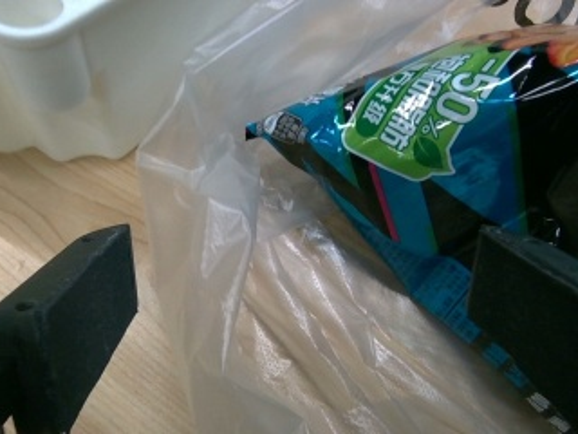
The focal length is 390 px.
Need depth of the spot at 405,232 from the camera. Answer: 5.6 in
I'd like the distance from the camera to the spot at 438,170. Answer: 5.0 in
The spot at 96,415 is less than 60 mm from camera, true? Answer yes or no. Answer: no
